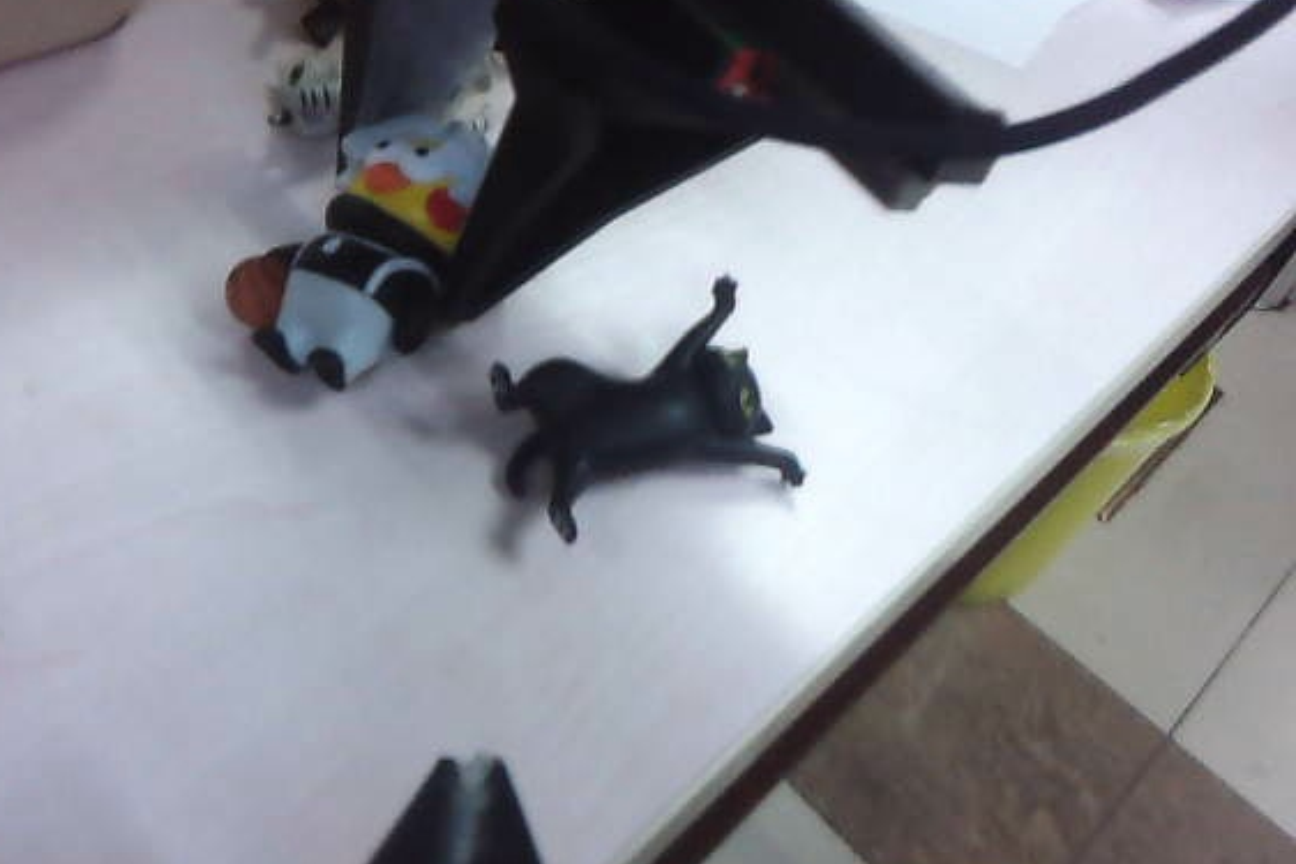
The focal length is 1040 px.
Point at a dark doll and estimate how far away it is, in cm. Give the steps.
Pixel: (699, 408)
Edge pixels: (506, 473), (755, 382)
Span in the image = sqrt((755 - 506)**2 + (473 - 382)**2) = 265 px
Physical span ~ 5.1 cm
Distance = focal length * physical span / span in the image = 1040 * 5.1 / 265 = 20.0 cm
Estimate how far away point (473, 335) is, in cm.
22.5
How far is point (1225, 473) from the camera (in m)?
1.149
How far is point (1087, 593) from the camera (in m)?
1.043
